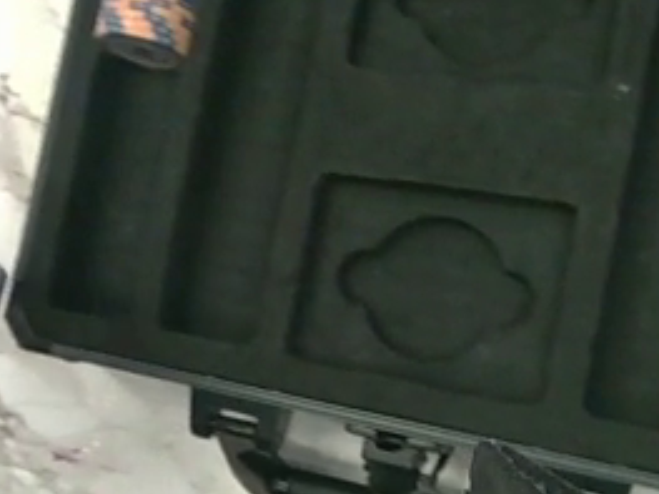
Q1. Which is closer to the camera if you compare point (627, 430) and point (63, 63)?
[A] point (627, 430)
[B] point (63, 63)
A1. [A]

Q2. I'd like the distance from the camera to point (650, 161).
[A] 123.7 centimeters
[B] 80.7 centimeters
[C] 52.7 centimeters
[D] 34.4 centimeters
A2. [D]

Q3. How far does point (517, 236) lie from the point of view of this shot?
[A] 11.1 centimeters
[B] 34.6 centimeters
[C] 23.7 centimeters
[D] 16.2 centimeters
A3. [B]

